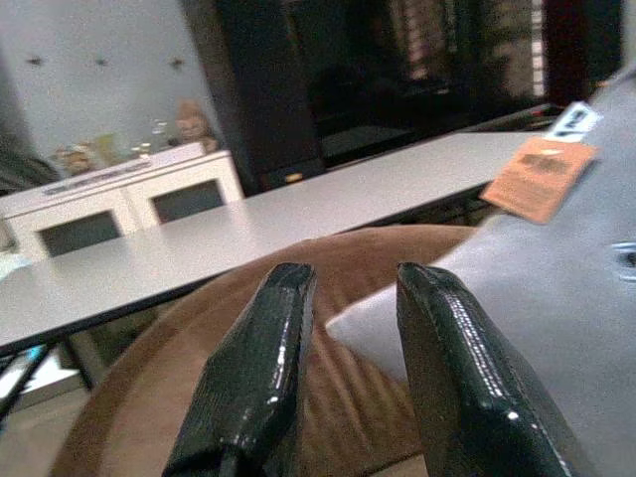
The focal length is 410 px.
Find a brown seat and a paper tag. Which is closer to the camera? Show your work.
Brown seat: at (359, 424), depth ≈ 63.6 cm
Paper tag: at (531, 188), depth ≈ 24.1 cm
Compare the depths: 24.1 < 63.6
Closer: paper tag
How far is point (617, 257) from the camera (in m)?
0.21
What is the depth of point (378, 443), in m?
0.65
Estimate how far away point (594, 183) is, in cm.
22.4
